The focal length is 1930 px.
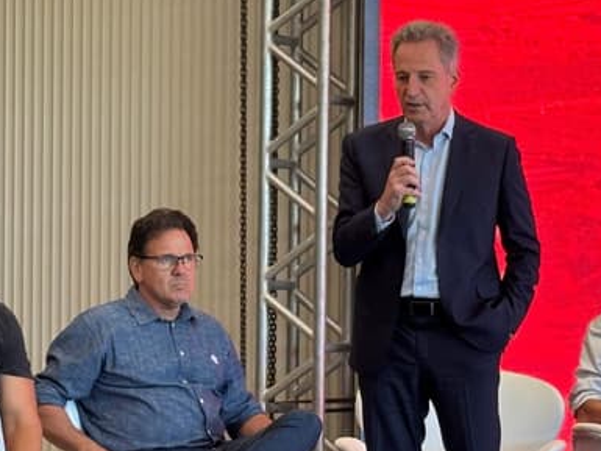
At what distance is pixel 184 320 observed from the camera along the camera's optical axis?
4.94 metres

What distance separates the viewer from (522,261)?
466cm

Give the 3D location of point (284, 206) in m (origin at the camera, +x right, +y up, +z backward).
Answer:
(-0.06, 0.07, -6.89)

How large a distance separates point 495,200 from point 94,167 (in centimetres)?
301

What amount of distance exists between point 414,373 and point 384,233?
0.34 m

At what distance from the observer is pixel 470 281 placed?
4.56 metres

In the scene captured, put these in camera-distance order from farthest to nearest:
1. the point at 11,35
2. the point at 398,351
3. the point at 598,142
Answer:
the point at 11,35 > the point at 598,142 > the point at 398,351

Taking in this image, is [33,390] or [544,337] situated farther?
[544,337]

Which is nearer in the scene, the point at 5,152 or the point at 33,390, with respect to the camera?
the point at 33,390

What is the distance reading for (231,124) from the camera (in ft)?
23.5

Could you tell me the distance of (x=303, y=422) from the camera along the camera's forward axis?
4726 mm

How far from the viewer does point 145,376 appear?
4833mm

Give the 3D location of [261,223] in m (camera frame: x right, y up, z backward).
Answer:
(-0.13, 0.01, -6.69)

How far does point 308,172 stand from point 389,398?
240cm

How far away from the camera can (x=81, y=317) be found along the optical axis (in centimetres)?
490

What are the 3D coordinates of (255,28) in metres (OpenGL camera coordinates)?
(-0.17, 0.72, -7.10)

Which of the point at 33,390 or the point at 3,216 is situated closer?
the point at 33,390

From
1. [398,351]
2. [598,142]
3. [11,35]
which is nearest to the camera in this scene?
[398,351]

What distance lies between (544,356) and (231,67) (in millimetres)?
1663

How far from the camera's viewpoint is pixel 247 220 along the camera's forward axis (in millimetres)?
7074

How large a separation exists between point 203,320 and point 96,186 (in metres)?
2.47

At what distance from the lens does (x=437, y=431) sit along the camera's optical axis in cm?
568

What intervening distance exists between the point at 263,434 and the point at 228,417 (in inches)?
12.3
